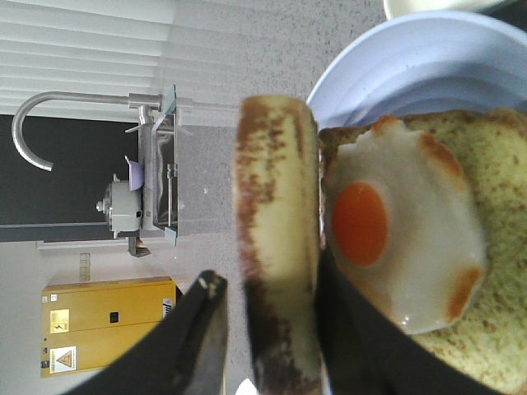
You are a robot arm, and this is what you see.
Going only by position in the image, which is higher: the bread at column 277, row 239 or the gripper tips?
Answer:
the bread at column 277, row 239
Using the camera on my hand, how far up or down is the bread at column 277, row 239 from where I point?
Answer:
up: 2.3cm
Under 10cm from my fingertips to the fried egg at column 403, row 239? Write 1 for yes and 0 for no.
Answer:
1
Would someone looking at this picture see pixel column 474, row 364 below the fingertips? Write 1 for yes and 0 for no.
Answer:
1
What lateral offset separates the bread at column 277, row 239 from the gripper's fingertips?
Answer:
right: 0.1cm
